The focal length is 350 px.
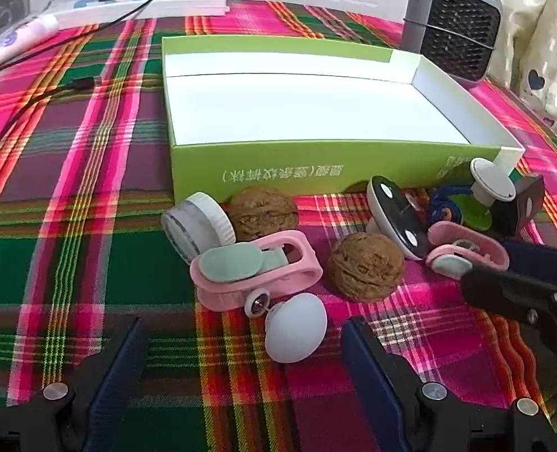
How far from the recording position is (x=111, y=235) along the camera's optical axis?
0.464 ft

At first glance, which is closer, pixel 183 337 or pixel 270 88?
pixel 183 337

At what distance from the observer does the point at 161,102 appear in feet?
0.71

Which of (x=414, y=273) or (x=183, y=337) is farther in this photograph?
(x=414, y=273)

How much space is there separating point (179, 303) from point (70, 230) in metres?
0.07

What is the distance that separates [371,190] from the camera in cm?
15.2

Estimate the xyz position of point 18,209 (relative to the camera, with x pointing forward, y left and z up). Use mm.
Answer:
(141, 133, 10)

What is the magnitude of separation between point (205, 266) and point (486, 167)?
167 millimetres

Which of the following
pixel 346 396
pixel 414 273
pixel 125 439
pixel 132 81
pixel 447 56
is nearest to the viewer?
pixel 125 439

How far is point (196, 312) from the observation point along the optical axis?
126 mm

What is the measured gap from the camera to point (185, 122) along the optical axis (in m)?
0.20

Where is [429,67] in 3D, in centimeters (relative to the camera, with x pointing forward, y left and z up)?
(27.8, -14.5, 14.8)

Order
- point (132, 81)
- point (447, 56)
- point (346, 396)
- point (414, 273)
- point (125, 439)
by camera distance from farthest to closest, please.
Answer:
1. point (447, 56)
2. point (132, 81)
3. point (414, 273)
4. point (346, 396)
5. point (125, 439)

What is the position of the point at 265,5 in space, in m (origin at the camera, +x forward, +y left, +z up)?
(0.452, 0.011, 0.338)

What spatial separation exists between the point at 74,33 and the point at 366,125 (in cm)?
35.4

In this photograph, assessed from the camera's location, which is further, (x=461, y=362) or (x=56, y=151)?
(x=56, y=151)

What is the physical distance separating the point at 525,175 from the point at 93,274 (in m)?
0.33

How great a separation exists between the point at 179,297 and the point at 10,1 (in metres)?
0.57

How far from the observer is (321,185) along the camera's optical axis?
170mm

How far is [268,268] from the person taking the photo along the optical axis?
12.4 cm

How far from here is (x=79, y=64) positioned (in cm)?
25.1

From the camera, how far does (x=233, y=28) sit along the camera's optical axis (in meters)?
0.35

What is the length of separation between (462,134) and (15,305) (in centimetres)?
32.5
